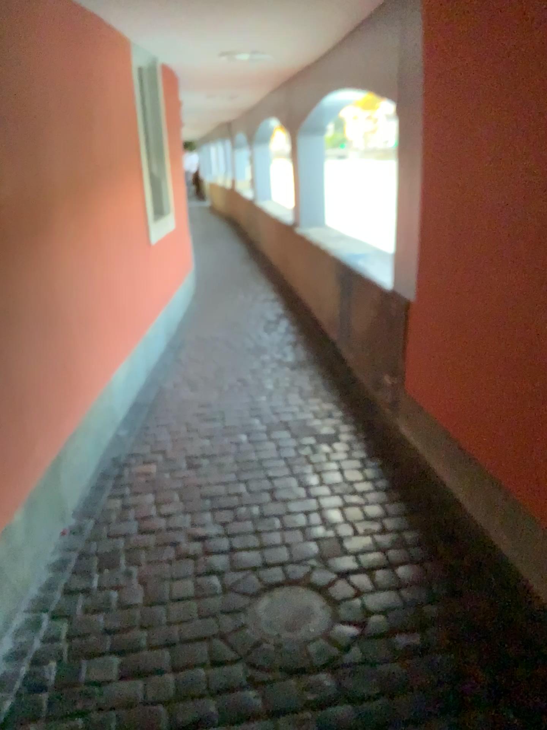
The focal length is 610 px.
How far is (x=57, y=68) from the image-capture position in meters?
2.49

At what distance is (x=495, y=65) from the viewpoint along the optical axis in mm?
1933

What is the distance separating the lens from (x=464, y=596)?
187 cm

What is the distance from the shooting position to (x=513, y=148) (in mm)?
1862

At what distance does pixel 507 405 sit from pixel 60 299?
1.67 meters

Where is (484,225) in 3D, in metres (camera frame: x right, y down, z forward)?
(0.73, -0.45, 2.10)

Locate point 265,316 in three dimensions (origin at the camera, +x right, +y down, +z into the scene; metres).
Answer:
(-0.06, -0.31, 4.65)

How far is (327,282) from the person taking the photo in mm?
4457

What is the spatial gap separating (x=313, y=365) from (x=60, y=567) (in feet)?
6.97

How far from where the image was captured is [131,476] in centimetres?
270

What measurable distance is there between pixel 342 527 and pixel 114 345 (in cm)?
154

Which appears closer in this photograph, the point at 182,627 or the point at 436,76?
the point at 182,627

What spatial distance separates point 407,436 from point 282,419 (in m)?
0.66

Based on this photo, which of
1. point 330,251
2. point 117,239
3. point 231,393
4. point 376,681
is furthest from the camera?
point 330,251

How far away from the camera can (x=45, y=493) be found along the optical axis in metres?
2.11

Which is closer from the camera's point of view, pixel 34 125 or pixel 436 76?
pixel 34 125

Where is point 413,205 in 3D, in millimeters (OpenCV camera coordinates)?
(606, -652, 2635)

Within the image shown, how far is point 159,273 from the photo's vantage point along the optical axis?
4.14 m

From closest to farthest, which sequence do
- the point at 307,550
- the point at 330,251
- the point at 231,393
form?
1. the point at 307,550
2. the point at 231,393
3. the point at 330,251

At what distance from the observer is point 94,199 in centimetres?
281

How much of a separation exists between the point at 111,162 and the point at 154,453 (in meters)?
1.48

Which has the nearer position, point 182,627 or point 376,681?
point 376,681

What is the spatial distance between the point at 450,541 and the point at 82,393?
1560 millimetres
